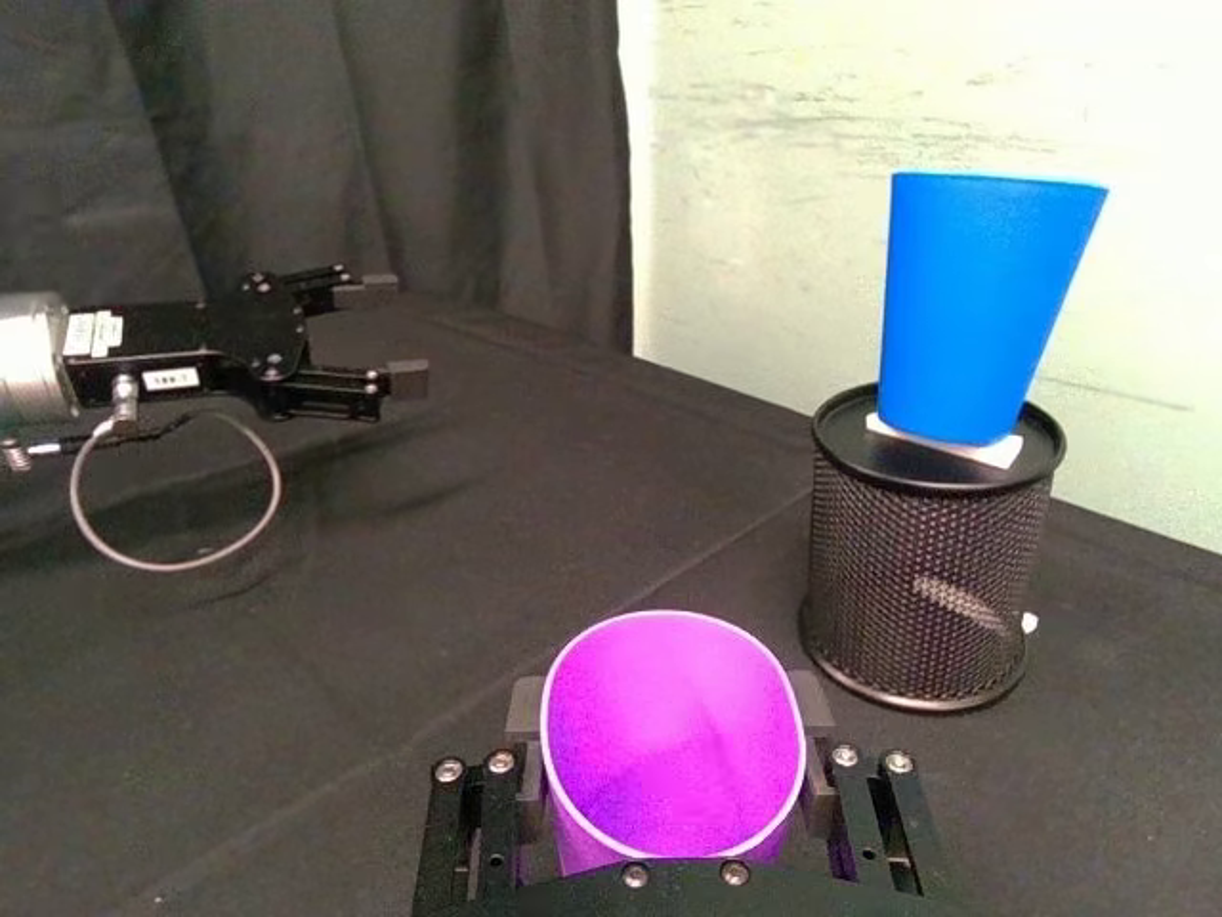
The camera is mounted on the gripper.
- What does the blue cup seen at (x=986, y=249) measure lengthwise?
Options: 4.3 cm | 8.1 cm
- 8.1 cm
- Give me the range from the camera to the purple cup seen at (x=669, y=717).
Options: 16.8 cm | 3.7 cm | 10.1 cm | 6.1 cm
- 16.8 cm
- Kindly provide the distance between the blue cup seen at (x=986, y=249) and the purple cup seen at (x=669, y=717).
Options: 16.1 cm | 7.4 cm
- 16.1 cm
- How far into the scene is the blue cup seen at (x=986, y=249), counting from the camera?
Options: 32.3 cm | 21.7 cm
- 21.7 cm
